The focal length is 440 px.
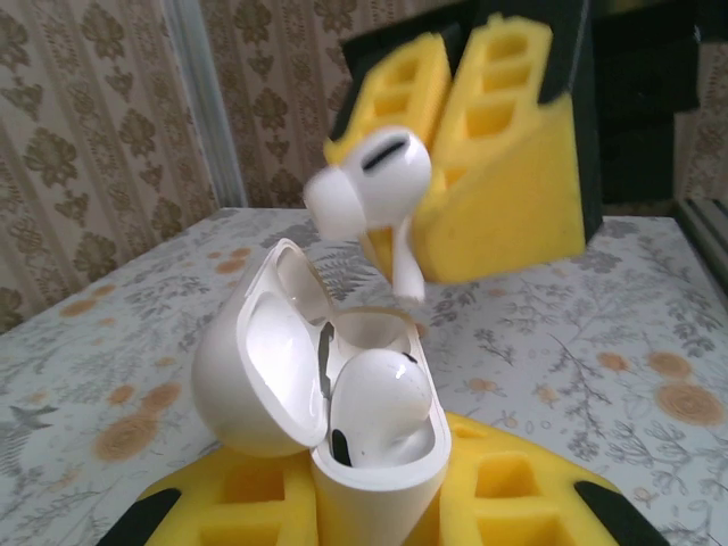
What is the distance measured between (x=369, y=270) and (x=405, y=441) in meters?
0.460

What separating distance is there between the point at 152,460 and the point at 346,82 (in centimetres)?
57.5

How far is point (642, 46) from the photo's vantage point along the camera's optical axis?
0.382 ft

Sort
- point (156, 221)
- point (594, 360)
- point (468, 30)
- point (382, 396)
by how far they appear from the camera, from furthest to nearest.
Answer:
1. point (156, 221)
2. point (594, 360)
3. point (468, 30)
4. point (382, 396)

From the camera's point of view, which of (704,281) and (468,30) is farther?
(704,281)

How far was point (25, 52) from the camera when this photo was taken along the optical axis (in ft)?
1.670

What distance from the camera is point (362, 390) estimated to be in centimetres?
6.4

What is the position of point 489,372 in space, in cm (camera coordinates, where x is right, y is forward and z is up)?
(9.5, 34.6, -7.7)

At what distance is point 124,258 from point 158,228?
3.14 inches

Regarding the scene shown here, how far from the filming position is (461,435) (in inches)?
3.02

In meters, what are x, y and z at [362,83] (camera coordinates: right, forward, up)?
(-0.001, 0.117, 0.051)

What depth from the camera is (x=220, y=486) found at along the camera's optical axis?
62mm

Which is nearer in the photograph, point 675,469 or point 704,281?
point 675,469

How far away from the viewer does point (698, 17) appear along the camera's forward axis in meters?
0.111

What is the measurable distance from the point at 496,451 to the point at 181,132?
79.2 centimetres

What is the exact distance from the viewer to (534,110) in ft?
0.268

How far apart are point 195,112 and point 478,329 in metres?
0.628

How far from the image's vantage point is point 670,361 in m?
0.333

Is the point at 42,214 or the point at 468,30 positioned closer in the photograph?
the point at 468,30

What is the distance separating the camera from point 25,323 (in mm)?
503

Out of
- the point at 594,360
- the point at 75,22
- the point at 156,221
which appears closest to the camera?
the point at 594,360

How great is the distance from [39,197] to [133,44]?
0.891ft

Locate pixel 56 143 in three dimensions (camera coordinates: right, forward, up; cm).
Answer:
(-38.9, 54.7, 16.2)
